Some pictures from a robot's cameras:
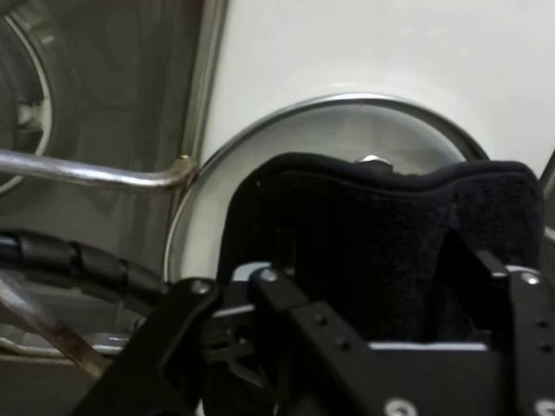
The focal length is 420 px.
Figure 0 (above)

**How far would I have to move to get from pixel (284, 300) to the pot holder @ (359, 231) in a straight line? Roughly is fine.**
Around 52 millimetres

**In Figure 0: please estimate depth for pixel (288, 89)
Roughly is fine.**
Around 177 millimetres

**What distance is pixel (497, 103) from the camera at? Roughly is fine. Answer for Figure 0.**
Around 192 millimetres

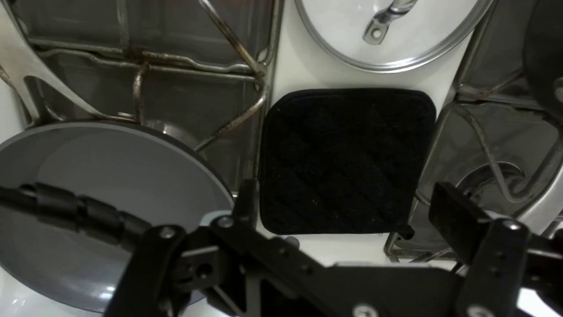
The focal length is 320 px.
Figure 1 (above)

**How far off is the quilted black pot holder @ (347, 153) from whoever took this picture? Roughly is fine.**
Around 323 millimetres

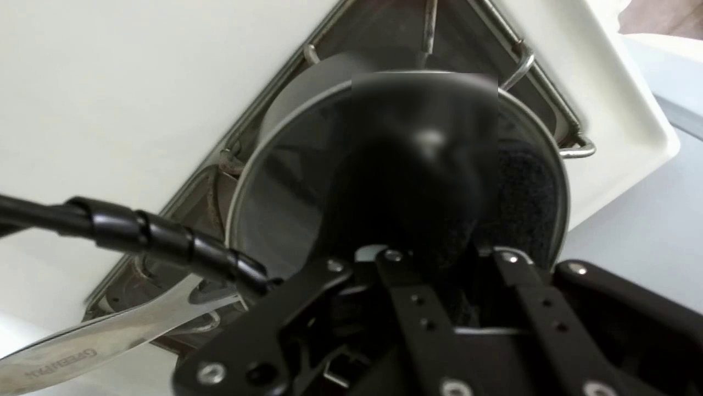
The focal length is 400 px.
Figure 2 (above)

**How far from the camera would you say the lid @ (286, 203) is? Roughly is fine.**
Around 176 millimetres

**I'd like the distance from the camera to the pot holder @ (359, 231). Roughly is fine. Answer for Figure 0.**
Around 151 millimetres

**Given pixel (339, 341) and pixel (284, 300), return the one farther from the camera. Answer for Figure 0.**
Pixel (284, 300)

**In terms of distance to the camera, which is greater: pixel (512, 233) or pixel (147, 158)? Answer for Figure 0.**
Pixel (147, 158)

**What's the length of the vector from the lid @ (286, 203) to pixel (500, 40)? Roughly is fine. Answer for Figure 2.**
Around 212 millimetres

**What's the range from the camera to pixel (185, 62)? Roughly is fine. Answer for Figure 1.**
Around 275 millimetres

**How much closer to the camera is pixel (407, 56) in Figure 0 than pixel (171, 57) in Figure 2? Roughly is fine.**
94 millimetres

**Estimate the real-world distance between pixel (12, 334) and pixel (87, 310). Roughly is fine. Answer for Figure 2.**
Around 78 millimetres

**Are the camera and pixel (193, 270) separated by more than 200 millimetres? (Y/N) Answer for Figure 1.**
N

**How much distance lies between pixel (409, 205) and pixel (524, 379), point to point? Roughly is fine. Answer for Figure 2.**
Around 74 millimetres

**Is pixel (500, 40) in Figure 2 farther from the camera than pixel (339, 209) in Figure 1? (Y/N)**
N

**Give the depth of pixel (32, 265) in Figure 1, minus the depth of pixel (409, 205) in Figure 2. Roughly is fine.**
145 millimetres

